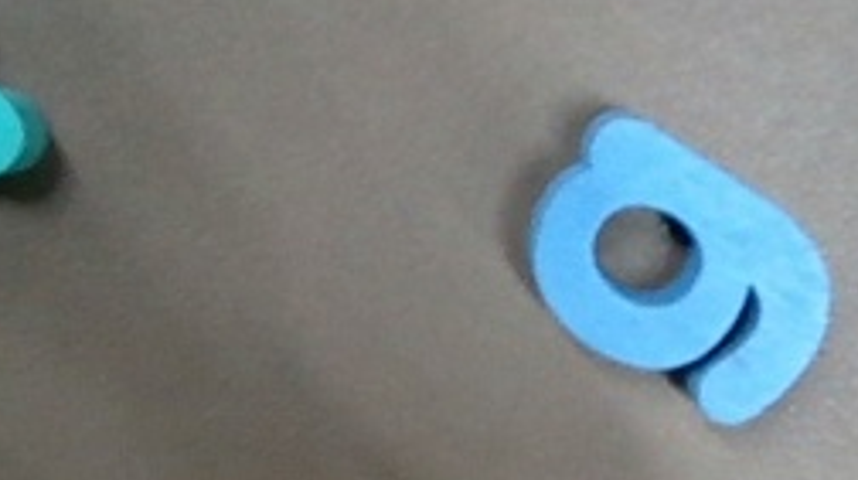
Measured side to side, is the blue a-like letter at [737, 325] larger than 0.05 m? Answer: no
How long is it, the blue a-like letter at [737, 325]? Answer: around 0.033 m
